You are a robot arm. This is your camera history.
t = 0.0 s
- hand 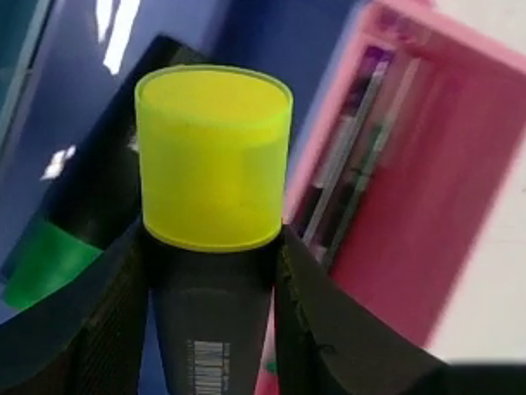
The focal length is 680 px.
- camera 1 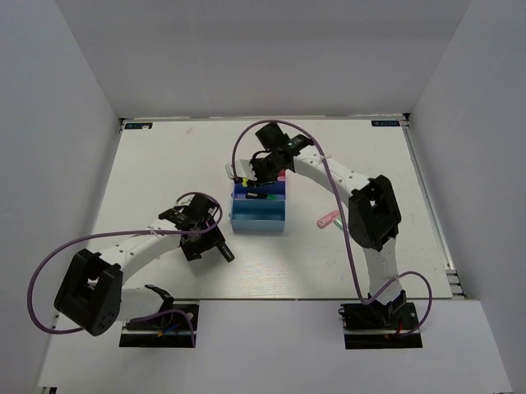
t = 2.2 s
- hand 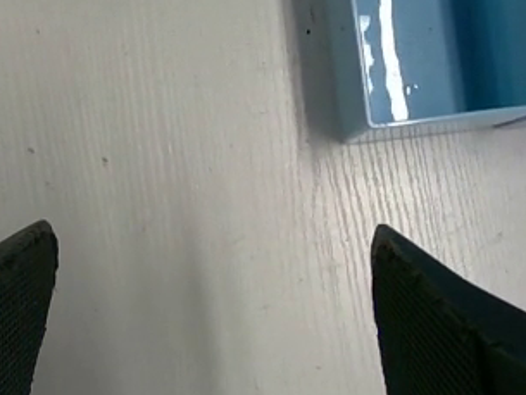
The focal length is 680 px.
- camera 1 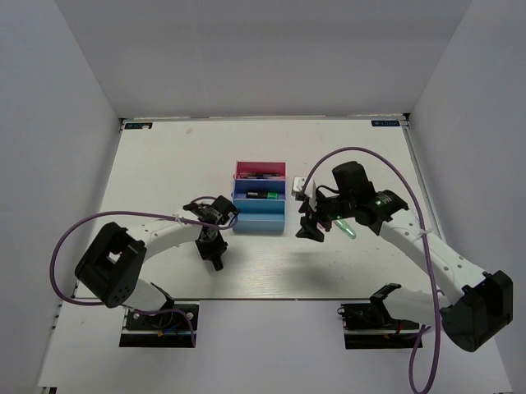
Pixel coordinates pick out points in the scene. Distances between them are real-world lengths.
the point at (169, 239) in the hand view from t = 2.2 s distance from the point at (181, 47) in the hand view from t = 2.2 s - 9 cm
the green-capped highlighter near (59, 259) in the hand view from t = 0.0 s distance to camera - 22 cm
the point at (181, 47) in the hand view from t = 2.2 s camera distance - 32 cm
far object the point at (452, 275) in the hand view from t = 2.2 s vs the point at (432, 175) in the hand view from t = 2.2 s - the point at (432, 175) in the hand view from t = 2.2 s
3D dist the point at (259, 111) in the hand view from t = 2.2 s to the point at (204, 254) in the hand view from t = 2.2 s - 7 cm
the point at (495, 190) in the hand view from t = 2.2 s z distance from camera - 32 cm
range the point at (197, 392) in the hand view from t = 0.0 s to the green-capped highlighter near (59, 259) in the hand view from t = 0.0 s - 8 cm
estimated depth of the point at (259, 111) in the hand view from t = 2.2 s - 32 cm
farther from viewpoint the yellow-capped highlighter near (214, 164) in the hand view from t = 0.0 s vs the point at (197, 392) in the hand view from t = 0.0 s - the point at (197, 392) in the hand view from t = 0.0 s
